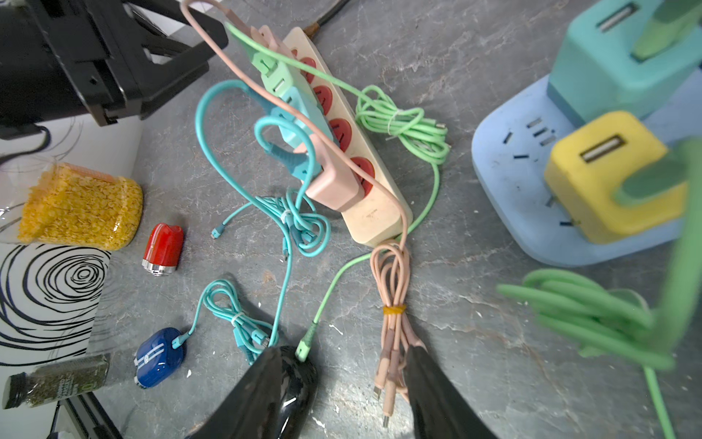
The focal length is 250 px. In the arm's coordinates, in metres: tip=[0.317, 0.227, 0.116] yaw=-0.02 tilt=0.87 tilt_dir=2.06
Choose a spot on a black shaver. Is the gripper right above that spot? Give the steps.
Black shaver: pixel (304, 384)
Going straight down, the gripper lands at: (413, 327)
Gap right in the picture ≈ -0.089 m
Gap up in the picture ≈ -0.046 m
Picture right, in the arm's axes = (cos(yaw), sin(yaw)) = (cos(-0.02), sin(-0.02)) = (1.000, -0.020)
Picture up, in the arm's axes = (-sin(yaw), cos(yaw)) = (0.020, 1.000)
Move = gap right × picture right + gap up × picture up = -0.089 × (1.000, -0.020) + (-0.046) × (0.020, 1.000) = (-0.090, -0.044) m
Goal = tip + move = (0.317, 0.227) + (-0.090, -0.044) = (0.227, 0.183) m
Distance to move = √((-0.090)² + (-0.044)²) = 0.100 m
Lined up (within 0.02 m)? 0.100 ≥ 0.02, so no
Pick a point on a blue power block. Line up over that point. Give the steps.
Blue power block: pixel (512, 170)
Going straight down, the gripper lands at: (413, 327)
Gap right in the picture ≈ 0.071 m
Gap up in the picture ≈ 0.088 m
Picture right, in the arm's axes = (cos(yaw), sin(yaw)) = (cos(-0.02), sin(-0.02)) = (1.000, -0.020)
Picture up, in the arm's axes = (-sin(yaw), cos(yaw)) = (0.020, 1.000)
Move = gap right × picture right + gap up × picture up = 0.071 × (1.000, -0.020) + 0.088 × (0.020, 1.000) = (0.073, 0.087) m
Goal = tip + move = (0.317, 0.227) + (0.073, 0.087) = (0.390, 0.314) m
Distance to move = √(0.073² + 0.087²) = 0.114 m
Lined up before moving (within 0.02 m)? 0.114 ≥ 0.02, so no
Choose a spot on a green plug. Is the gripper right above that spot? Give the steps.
Green plug: pixel (304, 346)
Going straight down, the gripper lands at: (413, 327)
Gap right in the picture ≈ -0.093 m
Gap up in the picture ≈ -0.020 m
Picture right, in the arm's axes = (cos(yaw), sin(yaw)) = (cos(-0.02), sin(-0.02)) = (1.000, -0.020)
Picture up, in the arm's axes = (-sin(yaw), cos(yaw)) = (0.020, 1.000)
Move = gap right × picture right + gap up × picture up = -0.093 × (1.000, -0.020) + (-0.020) × (0.020, 1.000) = (-0.093, -0.018) m
Goal = tip + move = (0.317, 0.227) + (-0.093, -0.018) = (0.224, 0.209) m
Distance to move = √((-0.093)² + (-0.018)²) = 0.095 m
Lined up (within 0.02 m)? 0.095 ≥ 0.02, so no
